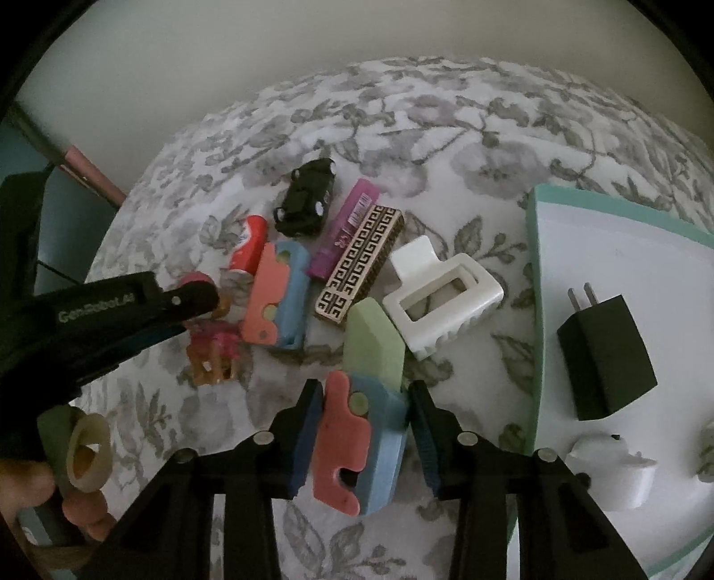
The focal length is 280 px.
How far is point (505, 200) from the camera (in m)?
0.155
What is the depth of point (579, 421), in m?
0.099
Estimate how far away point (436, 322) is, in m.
0.114
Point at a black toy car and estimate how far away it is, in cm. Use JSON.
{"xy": [303, 210], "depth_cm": 16.7}
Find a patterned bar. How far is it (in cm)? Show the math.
Location: (363, 258)
Endpoints: (342, 254), (377, 274)
Size in pixels = √((377 - 342)² + (274 - 254)²) = 40 px
Physical size ≈ 2.3 cm
Distance = focal length · physical size / size in pixels = 280 · 2.3 / 40 = 16.1 cm
